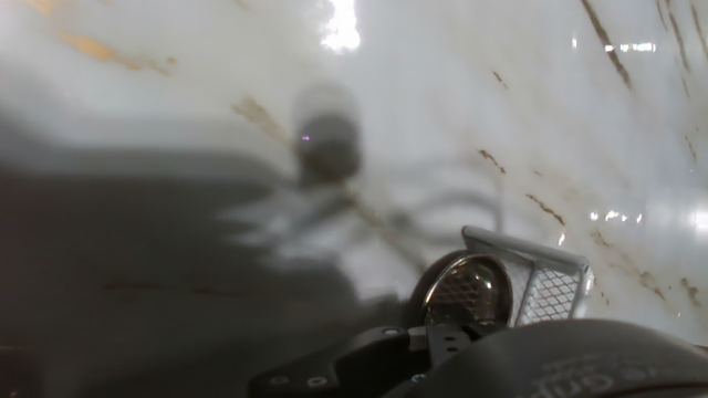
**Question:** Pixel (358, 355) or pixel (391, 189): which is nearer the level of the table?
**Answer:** pixel (391, 189)

